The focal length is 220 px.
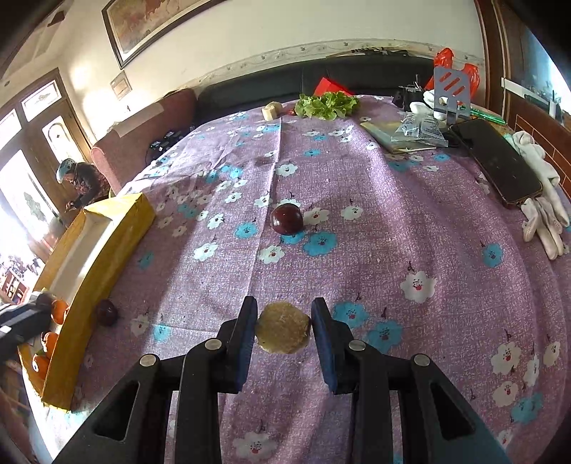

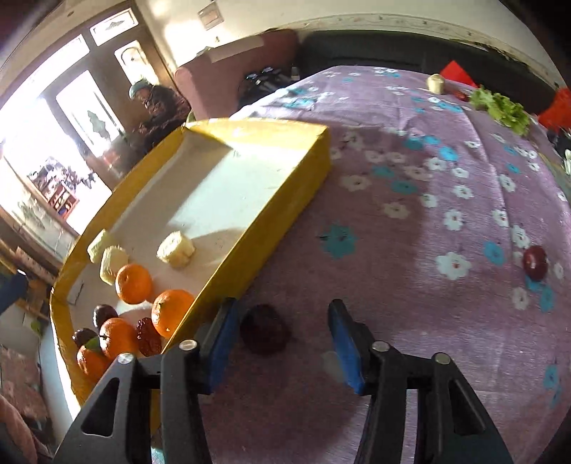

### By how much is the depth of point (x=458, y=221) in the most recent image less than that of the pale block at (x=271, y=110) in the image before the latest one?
11.3 inches.

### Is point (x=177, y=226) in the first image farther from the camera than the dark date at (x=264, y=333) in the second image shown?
Yep.

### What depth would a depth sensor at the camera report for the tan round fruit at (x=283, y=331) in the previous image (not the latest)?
4.0 inches.

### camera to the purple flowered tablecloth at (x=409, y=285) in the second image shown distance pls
4.7 inches.

